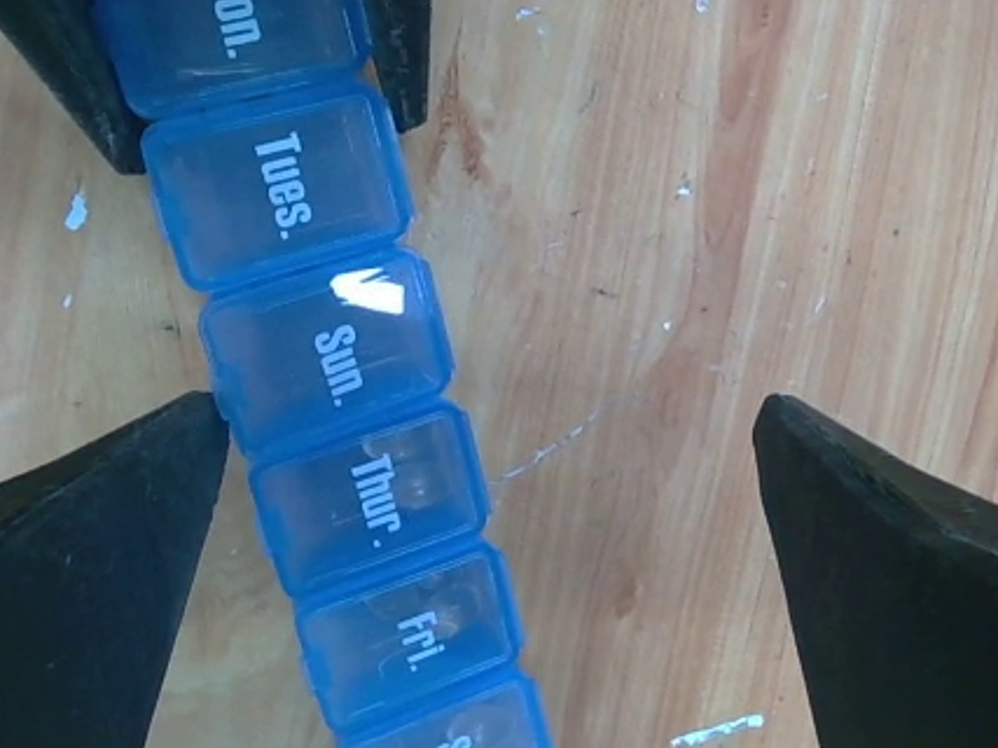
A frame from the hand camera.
if the hand moves 1.9cm straight ahead, does it still fall short of the blue pill-organizer strip at <232, 15>
Answer: yes
After going 6.9cm forward, am I still short of the pill organizer at <288, 183>?
Answer: no
Which way is the blue pill-organizer strip at <232, 15> from the fingertips, left or right, and how far? Roughly is fine.
Answer: Probably 4cm to the left.
Sighting down the gripper, is the pill organizer at <288, 183> within 3cm of that line?
Answer: no
